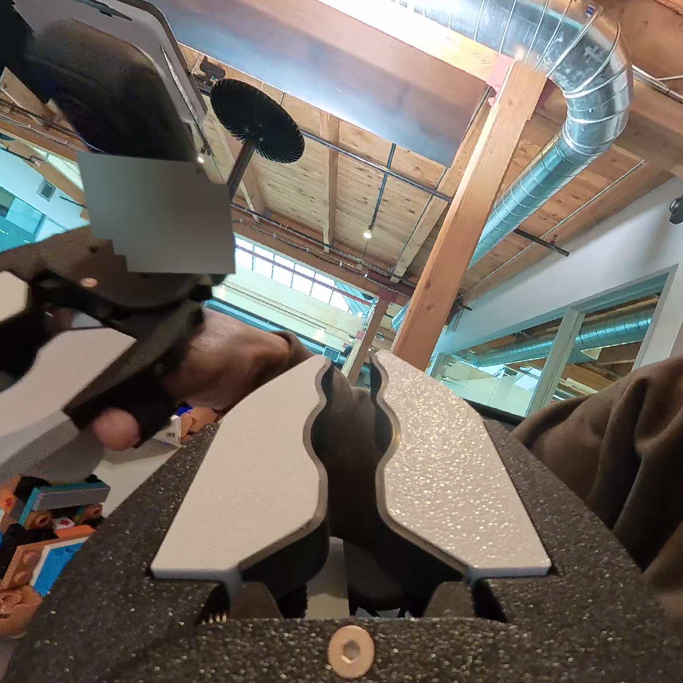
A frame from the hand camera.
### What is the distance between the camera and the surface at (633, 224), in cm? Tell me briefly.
The surface at (633, 224) appears at a camera distance of 280.0 centimeters.

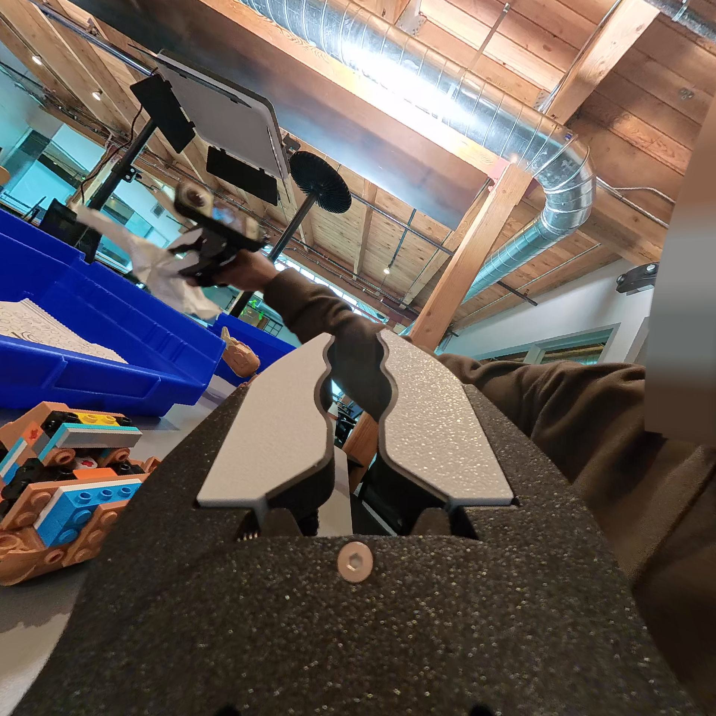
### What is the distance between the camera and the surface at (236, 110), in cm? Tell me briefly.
The surface at (236, 110) appears at a camera distance of 64.8 centimeters.

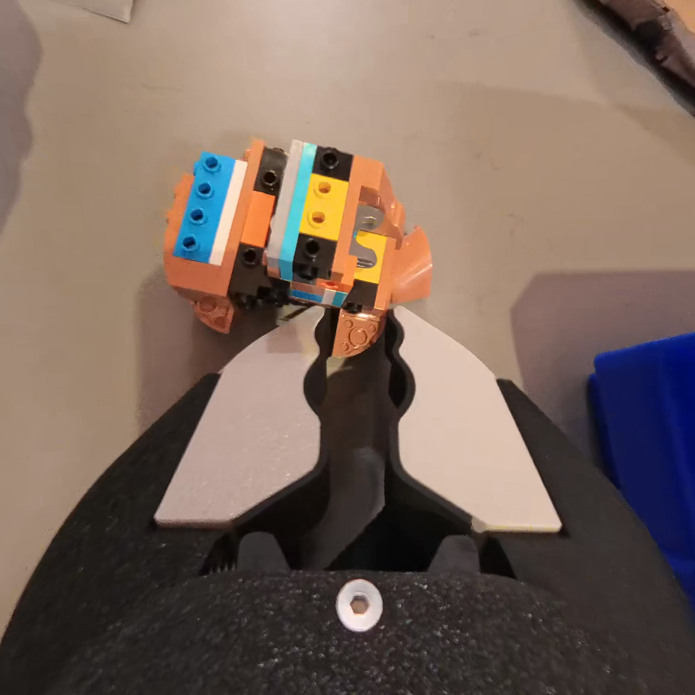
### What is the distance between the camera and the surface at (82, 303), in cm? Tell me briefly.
The surface at (82, 303) appears at a camera distance of 13.5 centimeters.

